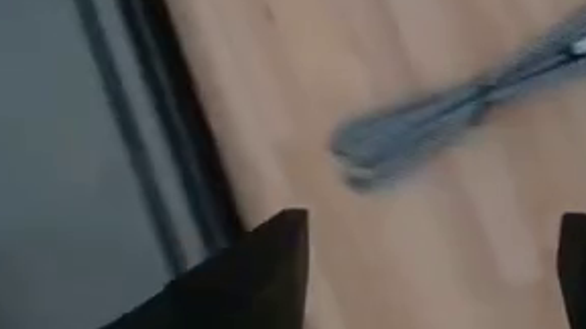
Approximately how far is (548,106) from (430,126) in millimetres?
52

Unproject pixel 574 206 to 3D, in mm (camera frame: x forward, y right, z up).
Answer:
(263, 118, -18)

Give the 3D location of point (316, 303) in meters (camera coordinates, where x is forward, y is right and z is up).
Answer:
(0.356, 0.014, -0.074)

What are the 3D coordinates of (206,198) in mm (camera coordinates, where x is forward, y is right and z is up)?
(376, -46, -18)

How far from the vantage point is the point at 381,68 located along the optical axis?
0.31 meters

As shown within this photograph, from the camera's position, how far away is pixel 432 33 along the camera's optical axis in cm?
28.9

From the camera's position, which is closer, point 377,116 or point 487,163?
point 487,163

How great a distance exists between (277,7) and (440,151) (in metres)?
0.12

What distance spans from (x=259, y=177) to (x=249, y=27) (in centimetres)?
8.1

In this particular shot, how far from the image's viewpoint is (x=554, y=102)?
0.857 feet

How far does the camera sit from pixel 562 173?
26.4 cm

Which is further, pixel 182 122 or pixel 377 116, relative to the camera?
pixel 182 122

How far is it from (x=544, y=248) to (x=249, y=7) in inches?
7.61

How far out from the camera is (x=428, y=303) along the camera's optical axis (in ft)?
1.03

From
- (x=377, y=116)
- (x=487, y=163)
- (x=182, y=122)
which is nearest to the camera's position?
(x=487, y=163)

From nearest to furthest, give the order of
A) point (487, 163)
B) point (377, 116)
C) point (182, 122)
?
point (487, 163) < point (377, 116) < point (182, 122)

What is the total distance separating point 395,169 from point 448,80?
0.162ft

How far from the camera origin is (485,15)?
10.74 inches

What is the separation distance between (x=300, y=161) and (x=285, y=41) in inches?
2.45

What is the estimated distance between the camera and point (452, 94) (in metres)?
0.28

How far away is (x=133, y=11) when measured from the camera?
383mm

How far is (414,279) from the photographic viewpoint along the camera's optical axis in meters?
0.32
